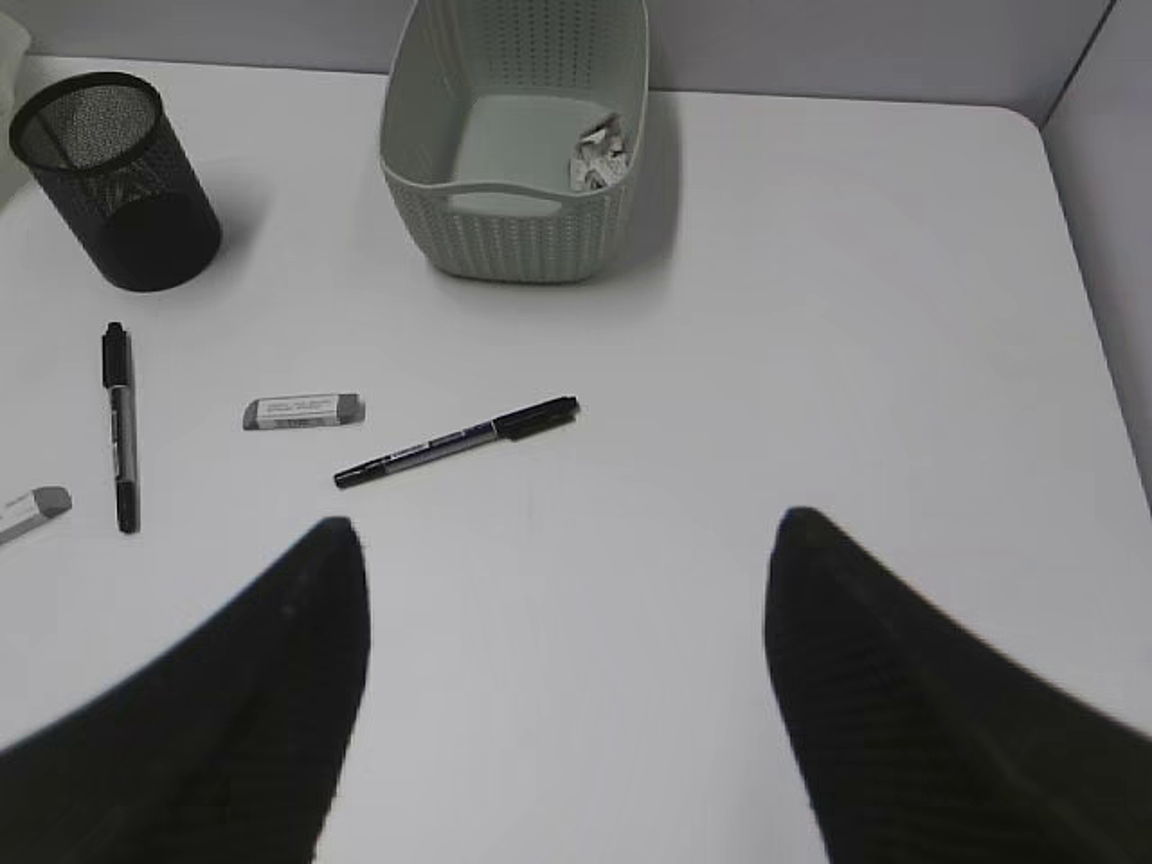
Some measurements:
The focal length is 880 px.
Is more or less of the grey-and-white eraser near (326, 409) found on the photo's left half than on its right half?
More
Which vertical edge of the frame is not the closest one to the pen holder near (94, 135), right or left?
Right
